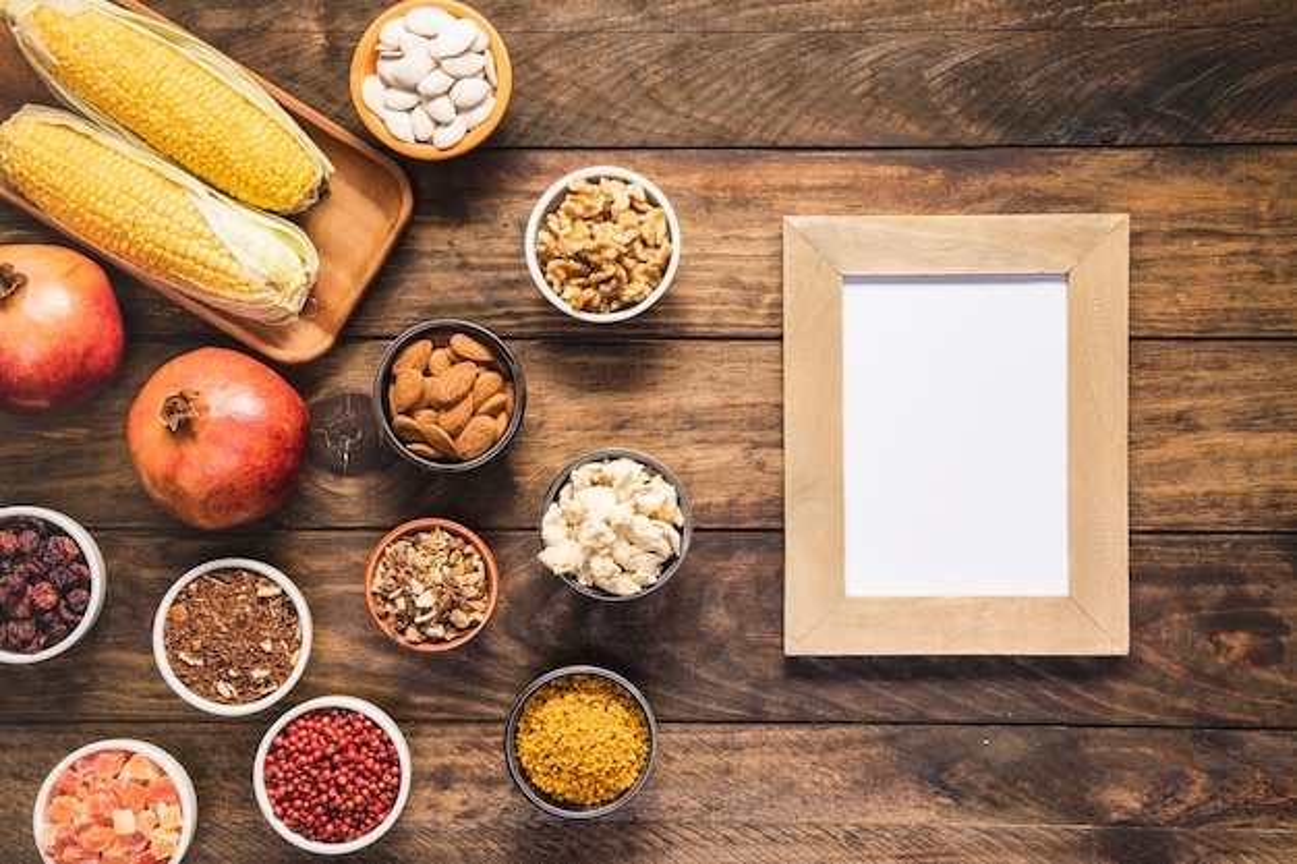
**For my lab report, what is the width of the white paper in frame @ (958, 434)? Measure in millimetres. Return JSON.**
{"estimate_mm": 160}

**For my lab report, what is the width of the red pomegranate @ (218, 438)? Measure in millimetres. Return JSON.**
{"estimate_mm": 82}

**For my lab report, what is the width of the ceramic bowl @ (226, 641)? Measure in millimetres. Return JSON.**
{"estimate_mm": 75}

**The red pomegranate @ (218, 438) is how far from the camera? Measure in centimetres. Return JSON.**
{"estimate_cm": 74.8}

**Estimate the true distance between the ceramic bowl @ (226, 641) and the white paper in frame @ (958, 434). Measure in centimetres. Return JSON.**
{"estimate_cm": 35.9}

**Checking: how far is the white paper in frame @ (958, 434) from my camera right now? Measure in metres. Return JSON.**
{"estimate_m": 0.805}

